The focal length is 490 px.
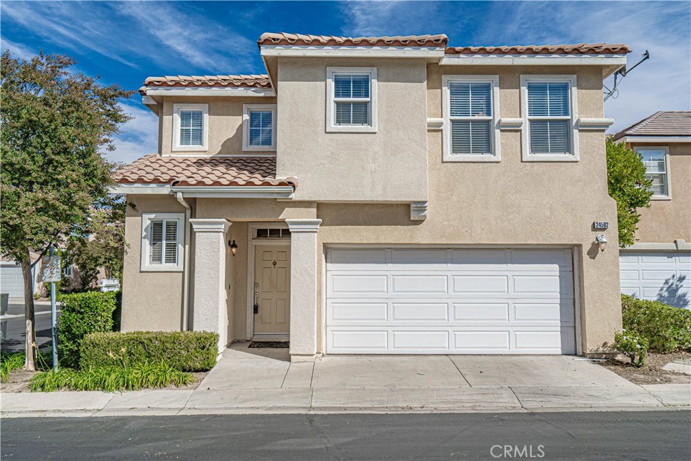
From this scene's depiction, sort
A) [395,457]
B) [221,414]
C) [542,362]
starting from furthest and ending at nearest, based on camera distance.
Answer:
[542,362] > [221,414] > [395,457]

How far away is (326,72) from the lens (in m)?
9.54

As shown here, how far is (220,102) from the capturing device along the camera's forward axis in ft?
38.1

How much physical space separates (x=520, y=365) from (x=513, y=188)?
11.1ft

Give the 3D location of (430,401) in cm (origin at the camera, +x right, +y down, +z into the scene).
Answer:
(128, 258, 741)

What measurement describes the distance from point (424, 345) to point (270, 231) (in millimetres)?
4274

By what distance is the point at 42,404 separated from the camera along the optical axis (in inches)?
291

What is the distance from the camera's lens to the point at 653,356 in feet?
32.4

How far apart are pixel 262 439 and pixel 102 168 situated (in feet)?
19.2

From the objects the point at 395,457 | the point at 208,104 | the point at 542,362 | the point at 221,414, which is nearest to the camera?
the point at 395,457

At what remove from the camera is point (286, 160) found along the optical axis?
948cm

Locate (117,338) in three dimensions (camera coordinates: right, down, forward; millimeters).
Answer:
(-4053, 1916, 8727)

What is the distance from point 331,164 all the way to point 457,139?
2.62m

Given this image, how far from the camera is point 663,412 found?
7102mm

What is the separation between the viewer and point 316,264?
9.46m

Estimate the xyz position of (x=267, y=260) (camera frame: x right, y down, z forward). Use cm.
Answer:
(-180, 70, 1136)

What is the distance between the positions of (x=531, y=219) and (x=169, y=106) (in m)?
8.47

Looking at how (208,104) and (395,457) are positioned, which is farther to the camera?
(208,104)

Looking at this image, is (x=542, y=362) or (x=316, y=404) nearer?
(x=316, y=404)

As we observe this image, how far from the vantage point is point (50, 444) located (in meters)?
5.89

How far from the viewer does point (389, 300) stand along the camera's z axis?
9953 mm

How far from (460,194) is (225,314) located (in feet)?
17.4

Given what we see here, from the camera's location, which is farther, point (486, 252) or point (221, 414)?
point (486, 252)
